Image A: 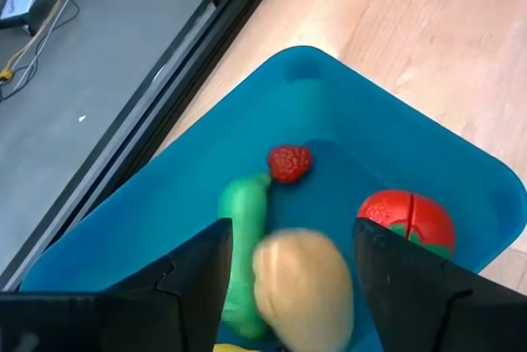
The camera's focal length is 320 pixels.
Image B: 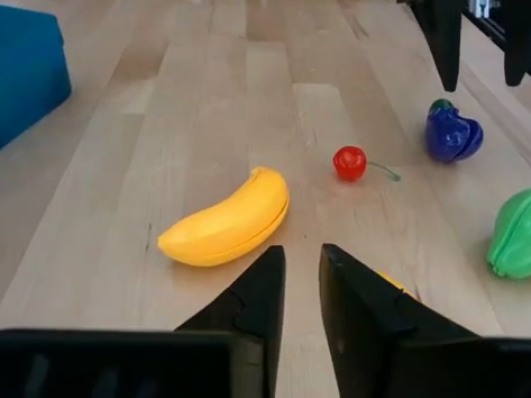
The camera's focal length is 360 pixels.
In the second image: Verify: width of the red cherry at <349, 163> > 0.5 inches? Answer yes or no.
yes
